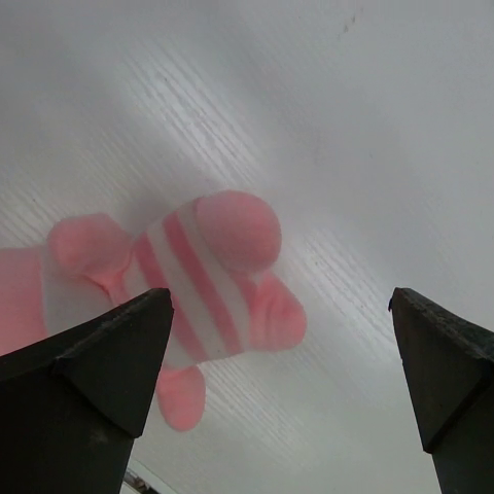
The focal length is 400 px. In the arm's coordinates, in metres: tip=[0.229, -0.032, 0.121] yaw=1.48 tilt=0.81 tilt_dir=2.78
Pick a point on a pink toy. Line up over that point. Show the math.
Pink toy: at (210, 252)
Spot straight below the gripper: (253, 269)
Error right in the image ≈ -0.021 m
Error up in the image ≈ 0.010 m
Image right, in the arm's axes = (cos(yaw), sin(yaw)) = (cos(1.48), sin(1.48)) = (0.091, 0.996)
Image up, in the arm's axes = (-sin(yaw), cos(yaw)) = (-0.996, 0.091)
Move = error right × image right + error up × image up = -0.021 × (0.091, 0.996) + 0.010 × (-0.996, 0.091) = (-0.012, -0.020) m
Target = tip + move = (0.229, -0.032) + (-0.012, -0.020) = (0.217, -0.052) m
Length of the move = √((-0.012)² + (-0.020)²) = 0.023 m
Lined up to begin with (within 0.02 m)? 0.023 ≥ 0.02, so no
